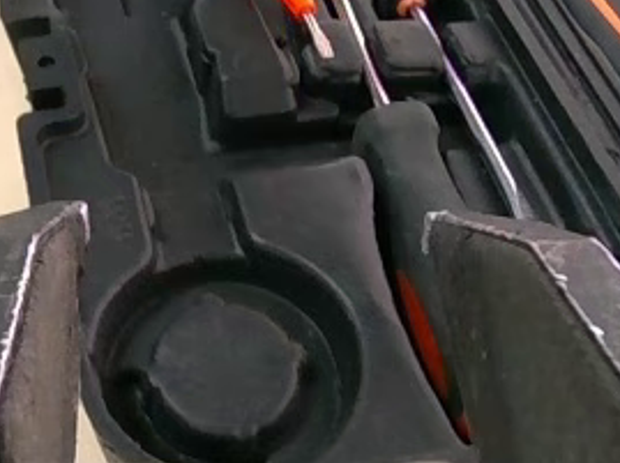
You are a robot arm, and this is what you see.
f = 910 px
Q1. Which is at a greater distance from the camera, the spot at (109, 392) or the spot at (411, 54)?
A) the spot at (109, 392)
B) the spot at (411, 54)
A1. B)

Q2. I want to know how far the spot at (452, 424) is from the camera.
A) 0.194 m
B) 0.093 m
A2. A)

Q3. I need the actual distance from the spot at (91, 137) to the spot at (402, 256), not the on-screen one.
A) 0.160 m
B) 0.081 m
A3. B)

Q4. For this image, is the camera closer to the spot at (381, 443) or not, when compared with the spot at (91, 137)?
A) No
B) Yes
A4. B)

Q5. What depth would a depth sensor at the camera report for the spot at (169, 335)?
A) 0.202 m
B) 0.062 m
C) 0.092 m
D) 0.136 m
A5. A)

